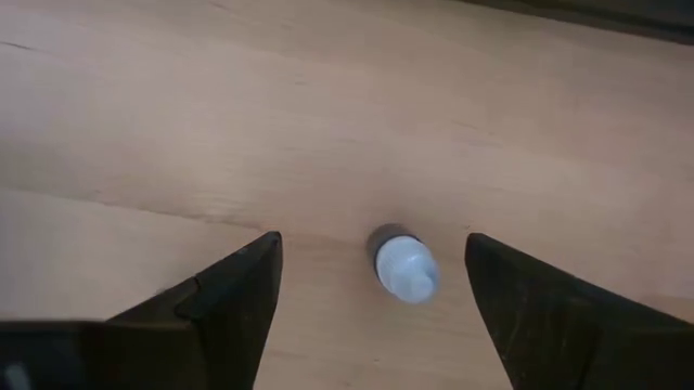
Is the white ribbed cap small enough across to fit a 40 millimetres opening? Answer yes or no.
yes

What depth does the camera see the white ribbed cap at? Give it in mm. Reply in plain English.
Its depth is about 99 millimetres.

